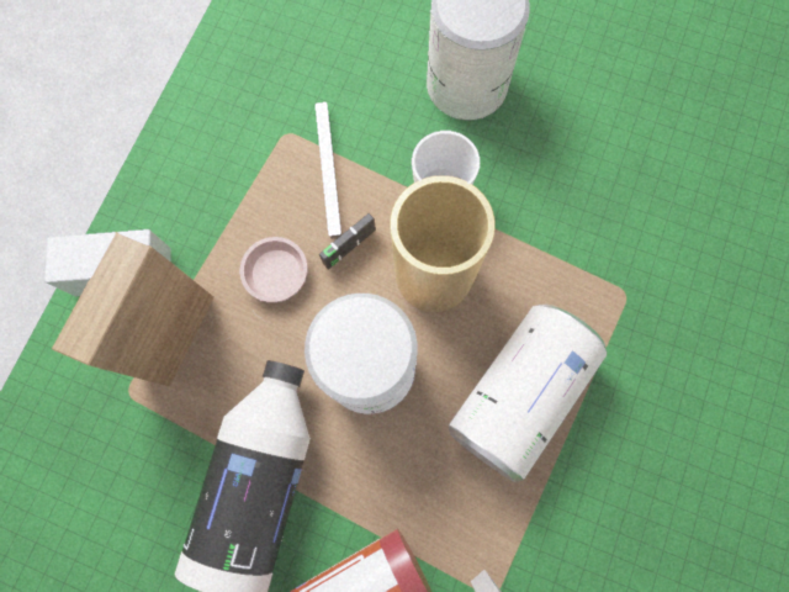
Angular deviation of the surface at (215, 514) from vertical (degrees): 70
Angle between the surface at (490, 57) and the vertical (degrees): 0
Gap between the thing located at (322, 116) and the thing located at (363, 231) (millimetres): 8
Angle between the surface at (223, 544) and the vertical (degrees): 88
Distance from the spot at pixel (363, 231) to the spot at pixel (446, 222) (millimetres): 73
